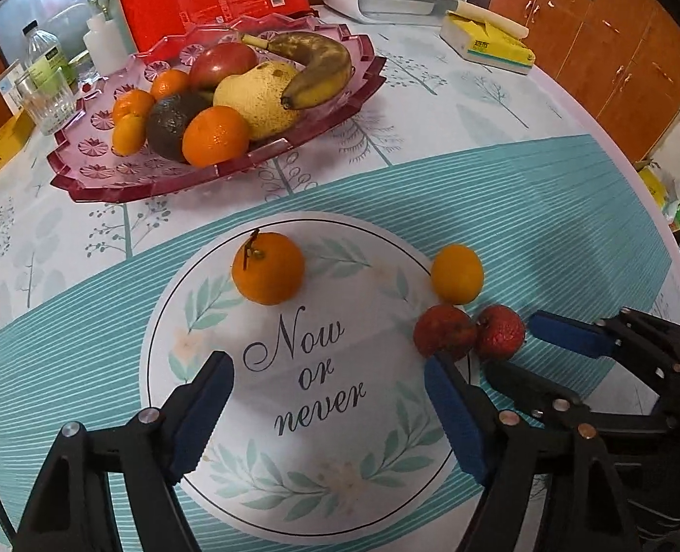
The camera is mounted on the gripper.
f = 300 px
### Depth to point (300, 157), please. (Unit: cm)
22.0 centimetres

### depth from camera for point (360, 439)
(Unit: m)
0.143 metres

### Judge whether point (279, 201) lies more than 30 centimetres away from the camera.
no

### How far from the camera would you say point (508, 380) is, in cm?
12.6 centimetres

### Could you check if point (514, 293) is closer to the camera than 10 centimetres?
no

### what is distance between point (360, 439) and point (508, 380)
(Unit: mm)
83 millimetres

